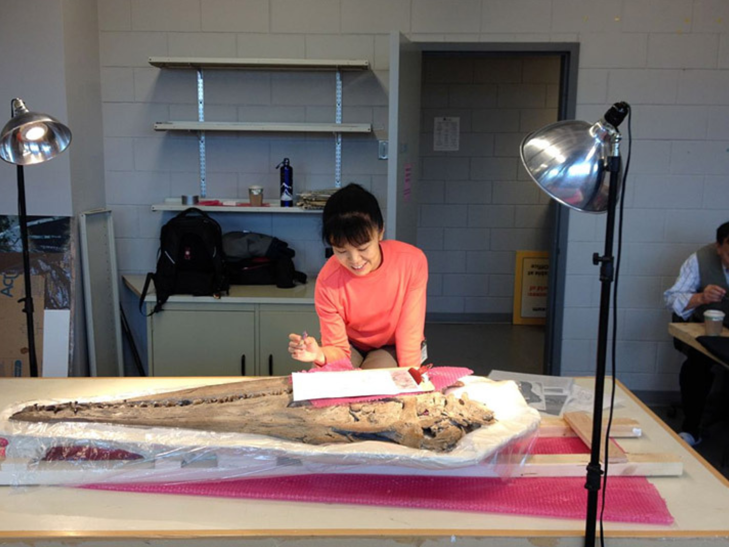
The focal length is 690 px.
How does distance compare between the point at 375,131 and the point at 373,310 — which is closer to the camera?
the point at 373,310

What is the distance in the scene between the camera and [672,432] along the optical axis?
1.82 m

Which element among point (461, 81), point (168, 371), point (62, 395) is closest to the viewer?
point (62, 395)

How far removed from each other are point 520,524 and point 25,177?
314 centimetres

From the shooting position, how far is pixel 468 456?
1492 mm

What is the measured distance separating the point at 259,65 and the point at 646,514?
312 centimetres

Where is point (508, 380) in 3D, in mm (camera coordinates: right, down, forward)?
(430, 317, 2059)

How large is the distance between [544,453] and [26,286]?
1822 mm

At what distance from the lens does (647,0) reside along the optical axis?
3.77 meters

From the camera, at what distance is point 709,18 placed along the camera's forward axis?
3765 mm

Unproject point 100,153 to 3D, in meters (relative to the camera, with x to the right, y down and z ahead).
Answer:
(-1.51, -0.68, 3.97)

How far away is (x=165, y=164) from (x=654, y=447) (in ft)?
10.4

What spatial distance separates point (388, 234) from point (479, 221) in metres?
2.46

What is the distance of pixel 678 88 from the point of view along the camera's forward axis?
3824 millimetres

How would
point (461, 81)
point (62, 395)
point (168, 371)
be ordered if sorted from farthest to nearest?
point (461, 81), point (168, 371), point (62, 395)

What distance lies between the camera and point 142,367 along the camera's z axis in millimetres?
4143

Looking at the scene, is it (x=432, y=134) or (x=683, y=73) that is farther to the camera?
(x=432, y=134)

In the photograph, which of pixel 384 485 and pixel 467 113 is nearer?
pixel 384 485

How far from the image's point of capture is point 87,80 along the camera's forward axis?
377cm

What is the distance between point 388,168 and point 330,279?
3.80 ft

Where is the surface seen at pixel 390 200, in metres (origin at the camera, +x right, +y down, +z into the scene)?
(0.12, -0.34, 3.23)

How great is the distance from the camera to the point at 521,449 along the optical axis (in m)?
1.60

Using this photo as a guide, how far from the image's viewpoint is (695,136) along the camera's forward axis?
3857 millimetres
